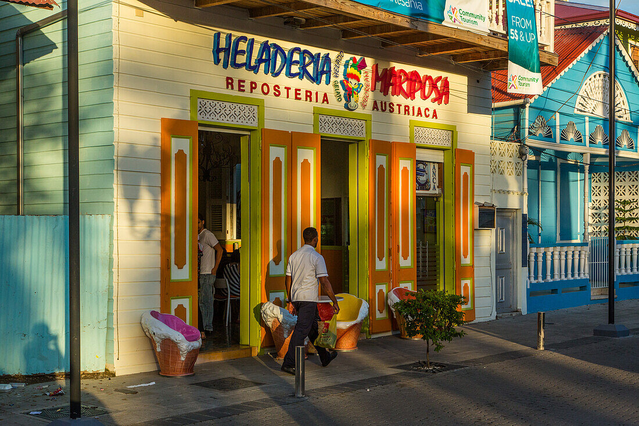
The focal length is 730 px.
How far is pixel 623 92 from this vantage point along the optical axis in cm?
2147

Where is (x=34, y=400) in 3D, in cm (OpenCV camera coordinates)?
(-311, 204, 797)

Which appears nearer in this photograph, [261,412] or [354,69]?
[261,412]

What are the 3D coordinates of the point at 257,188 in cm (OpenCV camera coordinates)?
(-95, -38, 1110)

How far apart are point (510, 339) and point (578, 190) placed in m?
9.73

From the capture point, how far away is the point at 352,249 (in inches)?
503

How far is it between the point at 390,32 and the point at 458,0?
137 cm

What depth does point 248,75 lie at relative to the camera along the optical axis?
1093 cm

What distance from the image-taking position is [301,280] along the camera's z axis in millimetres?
9570

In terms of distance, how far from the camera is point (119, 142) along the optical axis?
9.41 metres

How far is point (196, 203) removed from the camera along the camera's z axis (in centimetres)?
1027

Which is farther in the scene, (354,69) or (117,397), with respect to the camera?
(354,69)

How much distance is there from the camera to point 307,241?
966cm

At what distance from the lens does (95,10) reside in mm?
9539

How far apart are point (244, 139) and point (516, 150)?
7.49 meters

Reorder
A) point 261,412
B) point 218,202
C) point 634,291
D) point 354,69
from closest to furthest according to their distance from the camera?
point 261,412 < point 354,69 < point 218,202 < point 634,291

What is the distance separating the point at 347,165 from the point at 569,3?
16973mm

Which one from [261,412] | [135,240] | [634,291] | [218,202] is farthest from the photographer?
[634,291]

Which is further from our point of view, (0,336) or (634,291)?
(634,291)

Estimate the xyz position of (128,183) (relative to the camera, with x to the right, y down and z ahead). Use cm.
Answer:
(-249, -38, 948)

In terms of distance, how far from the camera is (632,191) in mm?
23312

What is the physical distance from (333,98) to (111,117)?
413 centimetres

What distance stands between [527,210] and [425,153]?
3960 mm
